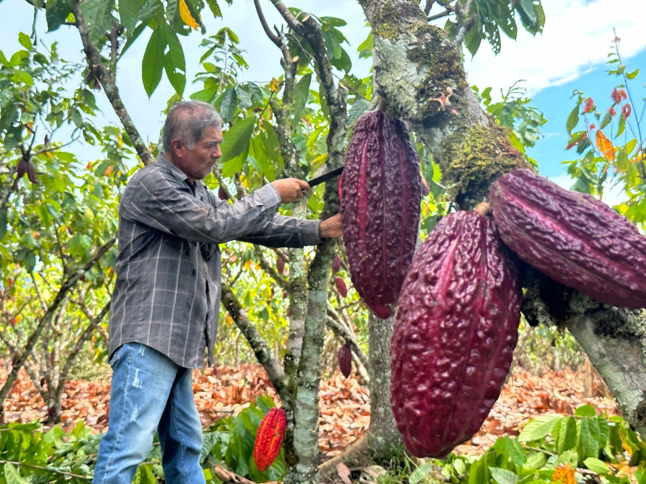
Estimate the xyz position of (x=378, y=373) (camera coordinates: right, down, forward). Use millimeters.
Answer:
(303, 711, 2973)

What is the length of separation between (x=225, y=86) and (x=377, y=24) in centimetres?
187

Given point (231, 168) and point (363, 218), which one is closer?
point (363, 218)

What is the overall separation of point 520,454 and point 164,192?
1.63 metres

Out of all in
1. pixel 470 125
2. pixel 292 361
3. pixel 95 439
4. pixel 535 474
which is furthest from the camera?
pixel 95 439

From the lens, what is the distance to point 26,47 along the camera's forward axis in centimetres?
350

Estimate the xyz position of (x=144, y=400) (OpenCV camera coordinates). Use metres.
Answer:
(-0.62, 0.55, 1.90)

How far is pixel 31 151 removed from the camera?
168 inches

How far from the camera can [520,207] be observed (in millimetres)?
865

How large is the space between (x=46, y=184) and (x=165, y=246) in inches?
105

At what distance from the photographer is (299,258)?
238cm

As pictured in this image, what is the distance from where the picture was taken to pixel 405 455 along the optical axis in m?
2.81

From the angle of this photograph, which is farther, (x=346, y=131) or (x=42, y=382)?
(x=42, y=382)

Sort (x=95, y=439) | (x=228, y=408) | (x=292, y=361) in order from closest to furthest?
(x=292, y=361), (x=95, y=439), (x=228, y=408)

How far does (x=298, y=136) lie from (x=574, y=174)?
2092 mm

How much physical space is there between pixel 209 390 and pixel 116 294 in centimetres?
342

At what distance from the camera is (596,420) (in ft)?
6.73

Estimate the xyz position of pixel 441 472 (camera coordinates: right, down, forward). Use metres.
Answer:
(0.54, 1.05, 2.49)

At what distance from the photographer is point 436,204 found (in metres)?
4.29

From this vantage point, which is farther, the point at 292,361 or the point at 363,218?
the point at 292,361

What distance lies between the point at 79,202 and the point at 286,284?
2.45 meters

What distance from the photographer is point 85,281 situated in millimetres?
4715

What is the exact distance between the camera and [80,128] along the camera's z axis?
3586mm
